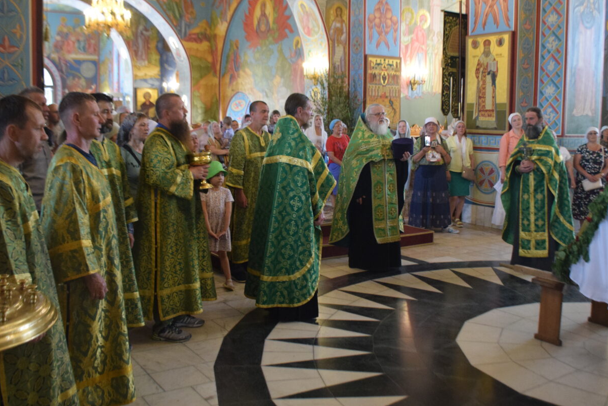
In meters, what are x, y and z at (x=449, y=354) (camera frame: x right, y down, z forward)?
(1.04, 1.08, 4.41)

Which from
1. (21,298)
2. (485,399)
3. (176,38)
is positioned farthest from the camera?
(176,38)

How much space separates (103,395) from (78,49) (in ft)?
71.1

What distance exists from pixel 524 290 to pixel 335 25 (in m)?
7.32

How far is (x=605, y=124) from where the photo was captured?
16642mm

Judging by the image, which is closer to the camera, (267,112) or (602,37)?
(267,112)

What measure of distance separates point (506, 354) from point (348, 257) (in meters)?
3.22

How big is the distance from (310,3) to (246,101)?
5898mm

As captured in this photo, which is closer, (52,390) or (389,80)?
(52,390)

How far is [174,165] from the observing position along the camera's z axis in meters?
4.51

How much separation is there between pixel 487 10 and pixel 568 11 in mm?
1360

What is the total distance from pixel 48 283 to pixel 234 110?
51.8 ft

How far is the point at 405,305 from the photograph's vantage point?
558 cm

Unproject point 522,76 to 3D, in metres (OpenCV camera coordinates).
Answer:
(3.40, -1.97, 9.48)

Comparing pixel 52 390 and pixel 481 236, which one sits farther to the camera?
pixel 481 236

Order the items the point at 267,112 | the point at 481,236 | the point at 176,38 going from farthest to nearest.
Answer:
the point at 176,38 > the point at 481,236 > the point at 267,112

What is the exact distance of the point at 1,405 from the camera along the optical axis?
2418 millimetres

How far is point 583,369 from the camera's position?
162 inches

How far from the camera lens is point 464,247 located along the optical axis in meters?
8.29

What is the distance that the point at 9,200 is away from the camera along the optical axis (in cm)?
242

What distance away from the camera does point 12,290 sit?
1595 millimetres

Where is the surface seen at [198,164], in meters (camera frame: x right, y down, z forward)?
(-0.77, -0.28, 4.52)

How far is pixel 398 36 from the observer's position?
11.8 meters
